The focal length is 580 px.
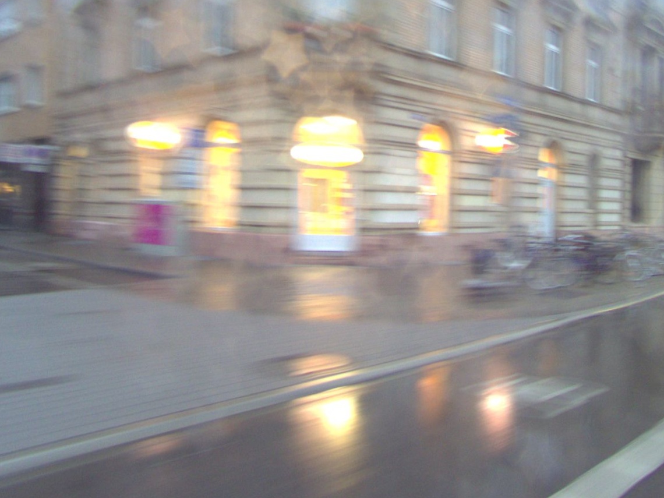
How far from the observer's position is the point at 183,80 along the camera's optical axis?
53.2ft

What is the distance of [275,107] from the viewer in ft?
45.4

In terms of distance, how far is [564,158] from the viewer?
781 inches

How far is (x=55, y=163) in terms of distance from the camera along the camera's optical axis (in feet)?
71.0

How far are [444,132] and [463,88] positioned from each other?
1.26 m

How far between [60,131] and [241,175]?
33.8 ft

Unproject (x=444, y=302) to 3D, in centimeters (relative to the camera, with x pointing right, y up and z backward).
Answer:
(180, -82, -936)

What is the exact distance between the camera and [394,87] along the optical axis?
1399 cm

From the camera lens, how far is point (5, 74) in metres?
24.7

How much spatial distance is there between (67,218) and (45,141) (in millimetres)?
3378

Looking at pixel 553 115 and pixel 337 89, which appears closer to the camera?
pixel 337 89

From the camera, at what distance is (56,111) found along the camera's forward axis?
20997mm

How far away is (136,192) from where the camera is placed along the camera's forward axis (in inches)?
716

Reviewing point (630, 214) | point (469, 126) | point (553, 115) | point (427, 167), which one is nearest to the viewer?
point (469, 126)

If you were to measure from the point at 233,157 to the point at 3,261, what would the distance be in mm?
6297

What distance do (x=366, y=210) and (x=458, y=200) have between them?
3.41 m

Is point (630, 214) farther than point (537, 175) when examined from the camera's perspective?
Yes

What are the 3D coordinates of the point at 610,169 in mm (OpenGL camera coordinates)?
(10520, 2873, -21717)

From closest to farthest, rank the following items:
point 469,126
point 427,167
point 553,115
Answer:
point 469,126 → point 427,167 → point 553,115

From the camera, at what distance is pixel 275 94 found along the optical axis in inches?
544

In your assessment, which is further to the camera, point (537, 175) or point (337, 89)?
point (537, 175)

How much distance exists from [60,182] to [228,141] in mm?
9266

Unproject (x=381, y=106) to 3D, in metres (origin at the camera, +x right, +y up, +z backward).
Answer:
(1.20, 3.31, -13.83)
